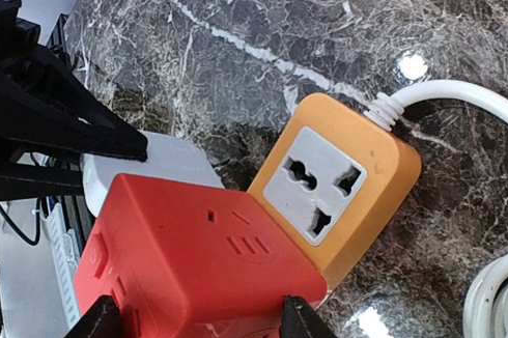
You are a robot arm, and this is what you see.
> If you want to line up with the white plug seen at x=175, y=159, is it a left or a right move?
Left.
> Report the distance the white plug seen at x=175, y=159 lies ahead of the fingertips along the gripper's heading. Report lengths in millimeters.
Approx. 85 mm.
